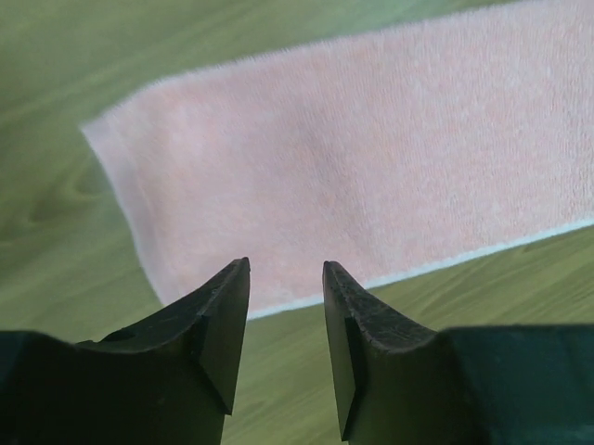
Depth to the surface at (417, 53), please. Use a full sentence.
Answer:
The surface at (417, 53) is at a depth of 238 mm.
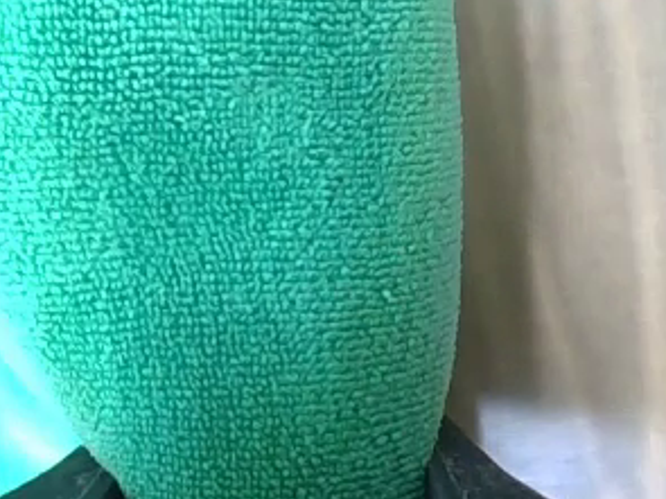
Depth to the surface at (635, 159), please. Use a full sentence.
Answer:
The surface at (635, 159) is at a depth of 138 mm.
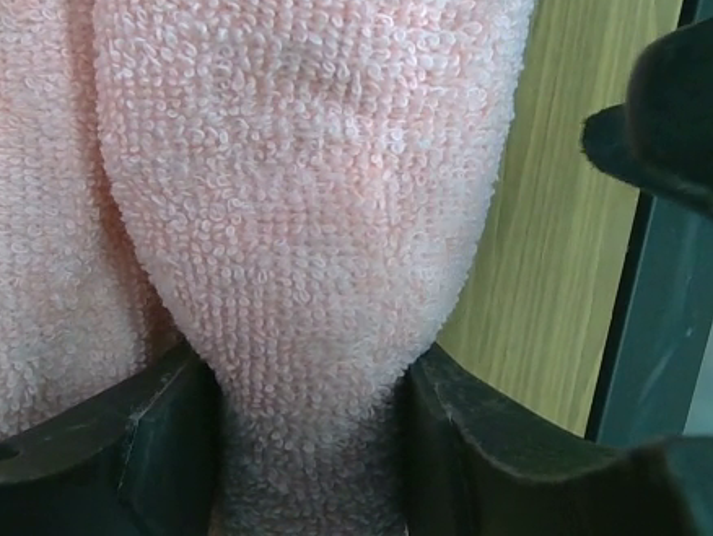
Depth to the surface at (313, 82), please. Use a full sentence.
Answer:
The surface at (313, 82) is at a depth of 101 mm.
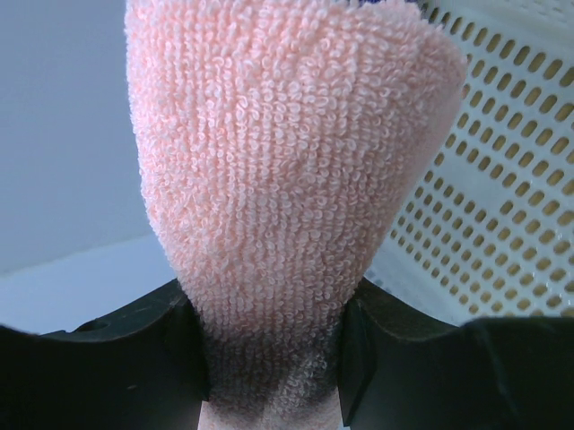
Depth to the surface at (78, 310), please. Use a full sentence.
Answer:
The surface at (78, 310) is at a depth of 276 mm.
